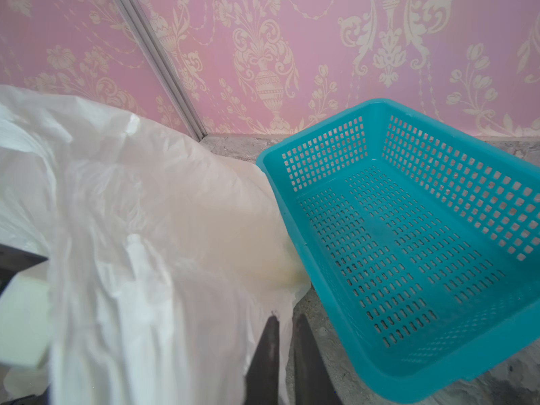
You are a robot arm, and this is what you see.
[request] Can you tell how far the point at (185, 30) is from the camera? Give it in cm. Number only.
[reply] 57.9
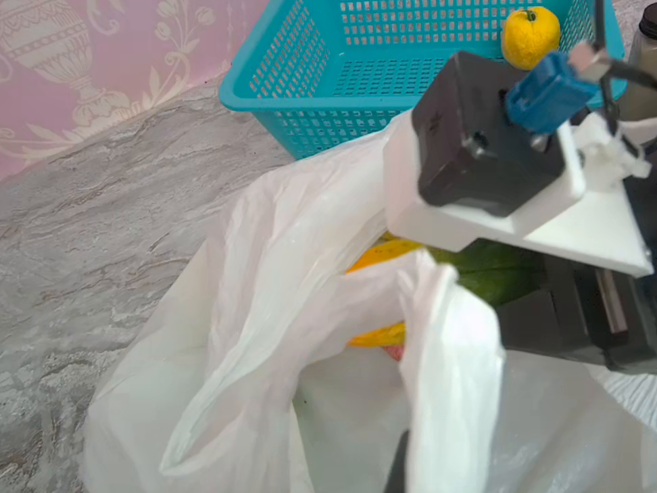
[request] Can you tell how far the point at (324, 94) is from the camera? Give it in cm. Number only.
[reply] 55.9
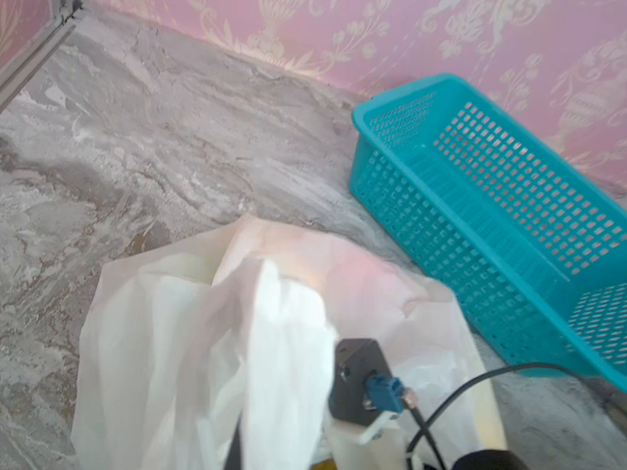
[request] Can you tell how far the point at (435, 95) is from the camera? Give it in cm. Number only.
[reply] 57.7
